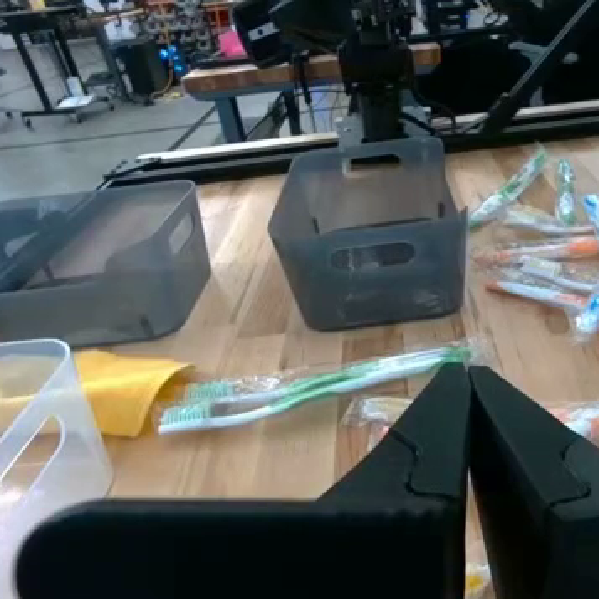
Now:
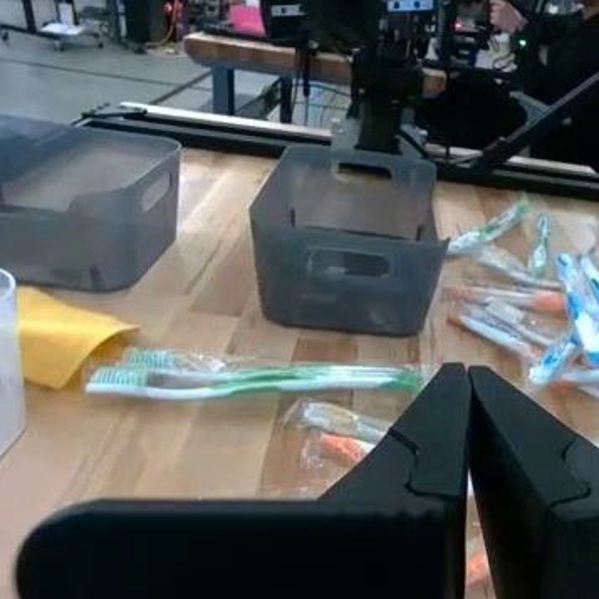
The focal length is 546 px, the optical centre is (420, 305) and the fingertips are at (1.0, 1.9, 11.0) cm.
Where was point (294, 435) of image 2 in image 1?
[357, 434]
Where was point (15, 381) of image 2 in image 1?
[94, 438]
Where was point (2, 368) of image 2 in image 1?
[79, 428]
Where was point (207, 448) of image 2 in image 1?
[278, 463]
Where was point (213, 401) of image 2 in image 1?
[275, 418]
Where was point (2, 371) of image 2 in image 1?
[80, 431]
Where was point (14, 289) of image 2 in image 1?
[70, 355]
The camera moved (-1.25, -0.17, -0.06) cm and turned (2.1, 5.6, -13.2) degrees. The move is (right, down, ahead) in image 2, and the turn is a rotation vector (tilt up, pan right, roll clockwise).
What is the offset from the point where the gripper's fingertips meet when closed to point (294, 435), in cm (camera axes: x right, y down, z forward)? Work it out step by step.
Same point in image 1: (357, 434)
Lens distortion: small
With the camera's turn undone = (357, 434) rotated by (-2.1, -5.6, 13.2) degrees = (271, 433)
Parallax in x = 271 - 294 = -23 px
Pixels from centre = 271 - 420 = -149 px
Depth = (focal length * move right - pixels from centre * move ahead) / parallax = (546 * (-1.25) - (-149) * (-0.06)) / (-23) = (-682.5 - 8.94) / (-23) = -691.44 / (-23) = 30.1 cm
Right of the camera = (x - centre x) * depth / focal length = (294 - 420) * 30.1 / 546 = -6.9 cm
Down from the camera = (y - centre y) * depth / focal length = (435 - 305) * 30.1 / 546 = 7.2 cm
Offset = (right, down, depth) - fingertips = (-6.9, 7.2, 30.1) - (1.0, 1.9, 11.0) = (-7.9, 5.3, 19.1) cm
Would the fingertips close on that exact spot? no
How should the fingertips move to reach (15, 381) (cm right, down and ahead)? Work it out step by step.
Same point in image 1: (94, 438)
Lens distortion: small
With the camera's turn undone = (94, 438) rotated by (-2.1, -5.6, 13.2) degrees = (-12, 379)
Parallax in x = -12 - 15 = -27 px
Pixels from centre = -12 - 420 = -432 px
Depth = (focal length * move right - pixels from centre * move ahead) / parallax = (546 * (-1.25) - (-432) * (-0.06)) / (-27) = (-682.5 - 25.92) / (-27) = -708.42 / (-27) = 26.2 cm
Right of the camera ~ -19.7 cm
Down from the camera ~ 3.7 cm
Offset = (right, down, depth) - fingertips = (-19.7, 3.7, 26.2) - (1.0, 1.9, 11.0) = (-20.7, 1.8, 15.2) cm
Would the fingertips close on that exact spot? no
